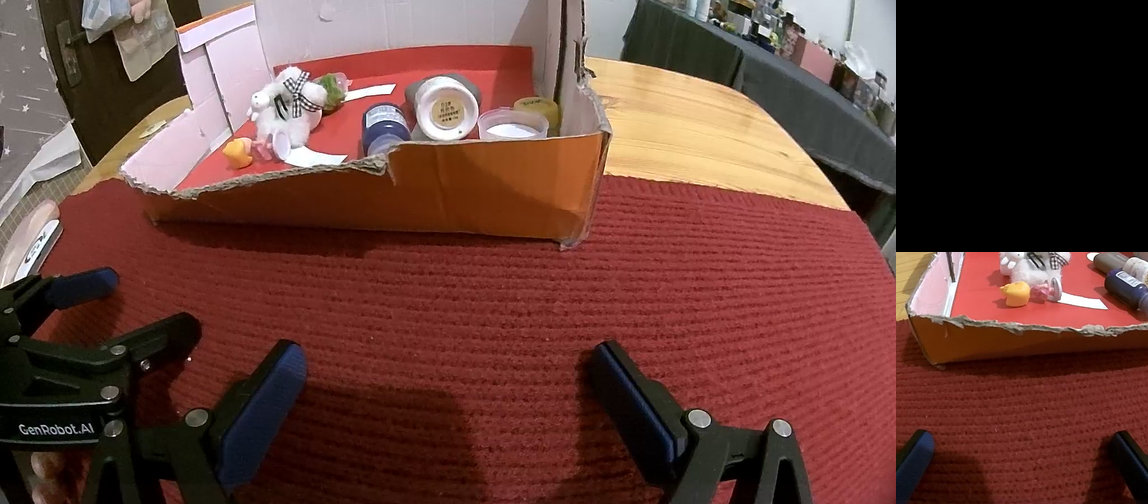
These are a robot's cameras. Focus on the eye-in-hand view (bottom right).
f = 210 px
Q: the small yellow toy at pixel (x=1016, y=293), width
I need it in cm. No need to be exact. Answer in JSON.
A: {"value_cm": 2}
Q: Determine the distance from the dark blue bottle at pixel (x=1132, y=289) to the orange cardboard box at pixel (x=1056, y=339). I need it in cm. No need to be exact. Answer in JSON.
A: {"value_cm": 11}
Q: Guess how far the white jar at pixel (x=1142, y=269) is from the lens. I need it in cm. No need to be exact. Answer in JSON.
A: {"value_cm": 17}
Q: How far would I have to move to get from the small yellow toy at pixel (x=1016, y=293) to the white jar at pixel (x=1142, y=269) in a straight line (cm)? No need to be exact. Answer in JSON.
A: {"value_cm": 13}
